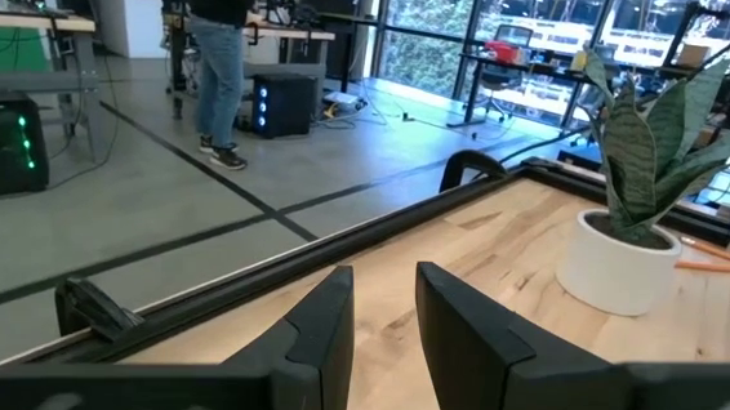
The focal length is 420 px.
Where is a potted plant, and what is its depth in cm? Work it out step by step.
Location: (617, 268)
Opposite edges: (640, 314), (671, 84)
Apparent size = √((671 - 640)² + (314 - 84)²) = 232 px
True size ≈ 22.3 cm
Depth = focal length × true size / apparent size = 420 × 22.3 / 232 = 40.4 cm
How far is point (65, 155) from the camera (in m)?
2.82
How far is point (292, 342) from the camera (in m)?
0.07
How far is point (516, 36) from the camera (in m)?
4.36
